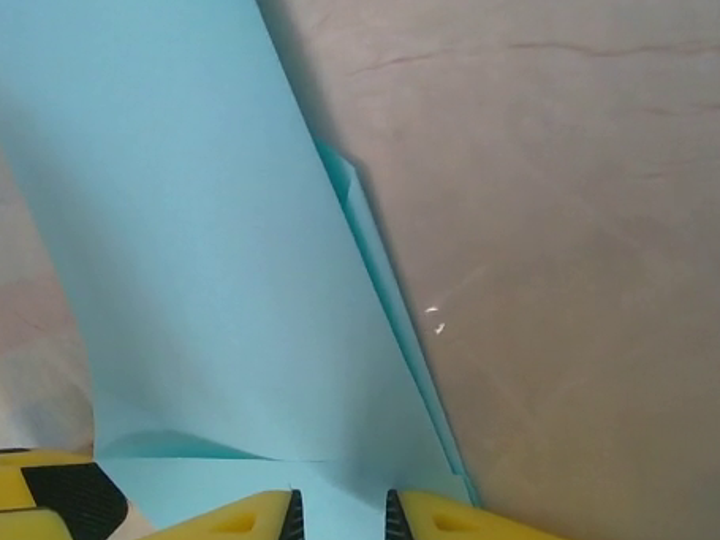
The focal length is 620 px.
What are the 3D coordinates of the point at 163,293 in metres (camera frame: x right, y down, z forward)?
(-0.037, 0.004, 0.116)

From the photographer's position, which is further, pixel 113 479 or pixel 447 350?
pixel 113 479

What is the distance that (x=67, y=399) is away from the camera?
166 millimetres

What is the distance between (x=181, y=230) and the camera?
0.347 feet

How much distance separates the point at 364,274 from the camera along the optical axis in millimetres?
83

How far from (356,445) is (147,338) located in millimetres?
54

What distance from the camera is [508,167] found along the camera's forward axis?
0.067m

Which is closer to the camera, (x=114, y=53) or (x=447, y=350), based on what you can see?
(x=447, y=350)

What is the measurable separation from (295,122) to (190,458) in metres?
0.080

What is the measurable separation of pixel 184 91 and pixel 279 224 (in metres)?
0.026

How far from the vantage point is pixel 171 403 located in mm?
127

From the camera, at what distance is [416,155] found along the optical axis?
0.241 ft

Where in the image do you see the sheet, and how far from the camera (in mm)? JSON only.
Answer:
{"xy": [154, 222], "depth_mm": 110}

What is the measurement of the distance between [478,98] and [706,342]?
0.108 ft

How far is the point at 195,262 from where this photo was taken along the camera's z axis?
106mm

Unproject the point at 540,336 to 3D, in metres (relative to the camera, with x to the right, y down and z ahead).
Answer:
(0.020, 0.008, 0.071)

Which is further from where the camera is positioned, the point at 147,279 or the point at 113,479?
the point at 113,479

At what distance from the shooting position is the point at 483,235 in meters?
0.071
